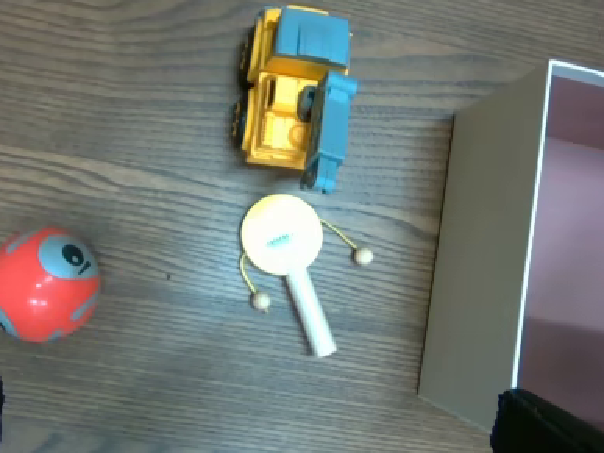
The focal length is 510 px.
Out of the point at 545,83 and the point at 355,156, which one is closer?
the point at 545,83

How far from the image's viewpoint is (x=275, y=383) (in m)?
0.32

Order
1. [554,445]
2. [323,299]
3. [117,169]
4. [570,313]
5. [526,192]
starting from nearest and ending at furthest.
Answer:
1. [554,445]
2. [526,192]
3. [117,169]
4. [323,299]
5. [570,313]

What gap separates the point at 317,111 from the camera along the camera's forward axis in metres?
0.26

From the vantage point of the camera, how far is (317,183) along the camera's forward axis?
0.24 metres

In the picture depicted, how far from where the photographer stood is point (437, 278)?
0.34 meters

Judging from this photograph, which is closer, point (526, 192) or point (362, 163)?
point (526, 192)

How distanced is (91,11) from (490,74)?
0.28 metres

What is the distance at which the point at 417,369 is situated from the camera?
0.34 meters

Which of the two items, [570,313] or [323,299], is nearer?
[323,299]

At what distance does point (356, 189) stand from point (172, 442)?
19.5 cm

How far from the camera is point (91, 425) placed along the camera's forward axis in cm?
28.7

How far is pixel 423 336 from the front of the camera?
342 mm

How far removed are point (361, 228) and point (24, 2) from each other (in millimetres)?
258

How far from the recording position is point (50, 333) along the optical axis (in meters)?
0.24

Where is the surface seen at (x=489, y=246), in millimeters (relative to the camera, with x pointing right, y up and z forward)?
(102, -11, 290)

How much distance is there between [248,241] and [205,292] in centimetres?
4.2

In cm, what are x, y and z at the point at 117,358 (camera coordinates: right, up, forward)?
(-11.0, -7.9, 29.4)

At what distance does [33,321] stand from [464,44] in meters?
0.33

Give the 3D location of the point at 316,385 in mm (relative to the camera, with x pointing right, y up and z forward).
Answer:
(8, -100, 321)

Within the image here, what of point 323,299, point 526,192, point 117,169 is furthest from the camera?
point 323,299

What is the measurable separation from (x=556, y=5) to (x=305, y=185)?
270 millimetres

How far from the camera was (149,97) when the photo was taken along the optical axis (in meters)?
0.31
